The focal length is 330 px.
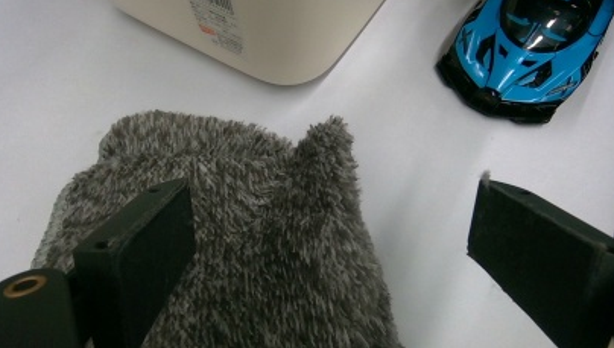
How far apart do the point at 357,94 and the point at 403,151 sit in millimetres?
43

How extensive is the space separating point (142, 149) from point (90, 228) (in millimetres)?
42

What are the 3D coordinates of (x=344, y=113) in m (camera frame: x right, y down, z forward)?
(0.021, -0.034, 0.187)

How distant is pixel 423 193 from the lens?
6.63 inches

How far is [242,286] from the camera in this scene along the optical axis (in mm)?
116

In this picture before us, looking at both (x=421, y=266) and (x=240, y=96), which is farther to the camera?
(x=240, y=96)

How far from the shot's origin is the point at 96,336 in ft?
0.204

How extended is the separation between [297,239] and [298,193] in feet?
0.065

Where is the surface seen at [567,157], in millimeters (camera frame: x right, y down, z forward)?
(139, -9, 176)

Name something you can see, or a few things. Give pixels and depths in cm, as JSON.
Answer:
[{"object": "tub", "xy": [271, 26], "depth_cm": 14.4}, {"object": "grey fleece", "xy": [231, 240], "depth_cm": 12.7}]

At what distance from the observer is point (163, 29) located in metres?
0.197

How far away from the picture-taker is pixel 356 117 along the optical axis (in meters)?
0.186

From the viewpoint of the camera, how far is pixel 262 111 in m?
0.188

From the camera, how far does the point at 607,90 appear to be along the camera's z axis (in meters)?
0.192

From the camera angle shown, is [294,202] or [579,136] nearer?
[294,202]

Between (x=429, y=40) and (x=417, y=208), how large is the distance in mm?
113

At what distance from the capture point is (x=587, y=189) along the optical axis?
6.63 inches

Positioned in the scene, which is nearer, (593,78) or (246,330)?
(246,330)
